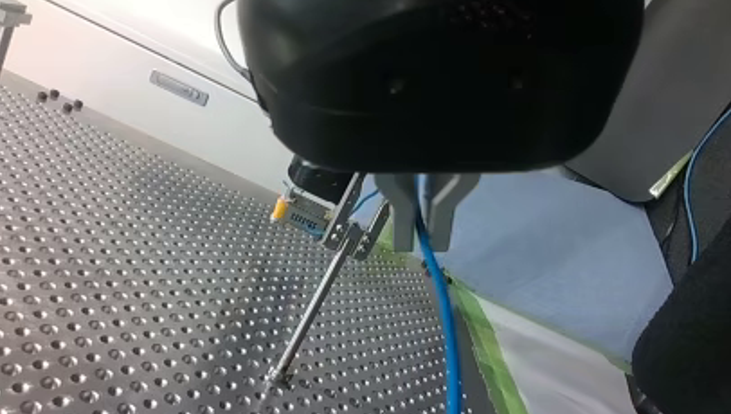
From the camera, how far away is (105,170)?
560 millimetres

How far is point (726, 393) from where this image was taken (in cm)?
66.6

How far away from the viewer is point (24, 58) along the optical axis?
1096 mm

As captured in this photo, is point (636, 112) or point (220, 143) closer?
point (220, 143)

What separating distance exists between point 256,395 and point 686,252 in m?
1.039

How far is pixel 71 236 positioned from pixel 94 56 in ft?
2.682

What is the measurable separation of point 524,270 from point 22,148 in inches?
31.86

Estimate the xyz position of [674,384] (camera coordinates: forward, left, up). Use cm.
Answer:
(72.7, -41.7, -24.0)

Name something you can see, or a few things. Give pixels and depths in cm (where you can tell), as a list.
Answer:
- blue cable (449, 326)
- thin clip-topped post (323, 288): 36.6 cm

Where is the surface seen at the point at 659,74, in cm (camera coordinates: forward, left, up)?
(124.3, -66.9, 30.1)

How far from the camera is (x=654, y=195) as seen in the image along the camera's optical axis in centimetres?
121.4

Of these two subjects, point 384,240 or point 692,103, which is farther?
point 692,103

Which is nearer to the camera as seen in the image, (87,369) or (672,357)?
(87,369)

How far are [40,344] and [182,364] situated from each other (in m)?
0.080

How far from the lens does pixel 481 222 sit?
3.569ft

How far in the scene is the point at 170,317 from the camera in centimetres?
38.6

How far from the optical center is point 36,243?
39.2 centimetres

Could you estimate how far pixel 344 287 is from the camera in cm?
57.6
